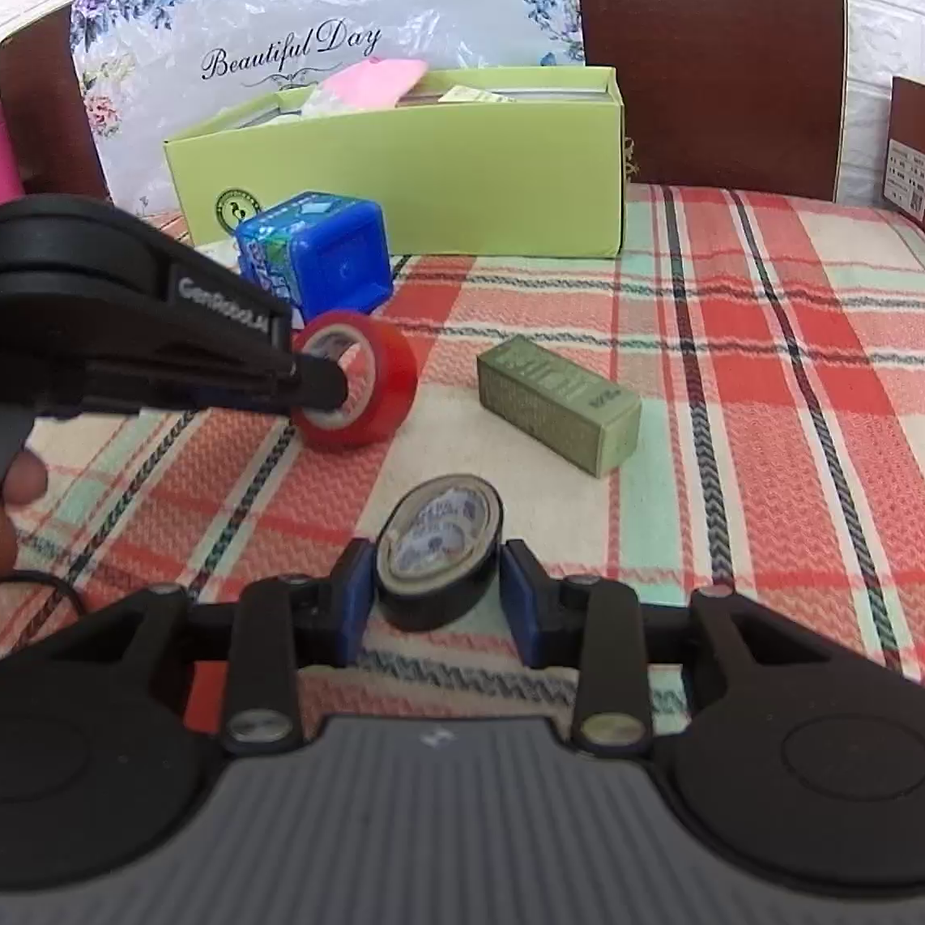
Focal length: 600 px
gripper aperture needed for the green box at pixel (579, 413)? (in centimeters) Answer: Probably around 2.9 centimeters.
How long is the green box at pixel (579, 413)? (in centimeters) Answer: About 6.5 centimeters.
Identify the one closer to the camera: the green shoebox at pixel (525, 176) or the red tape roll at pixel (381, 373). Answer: The red tape roll is closer to the camera.
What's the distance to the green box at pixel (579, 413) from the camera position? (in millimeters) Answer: The camera is 187 millimeters from the green box at pixel (579, 413).
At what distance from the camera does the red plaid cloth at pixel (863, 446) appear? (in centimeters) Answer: 18.5 centimeters or so.
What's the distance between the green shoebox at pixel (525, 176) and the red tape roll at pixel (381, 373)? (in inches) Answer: The distance is about 6.3 inches.
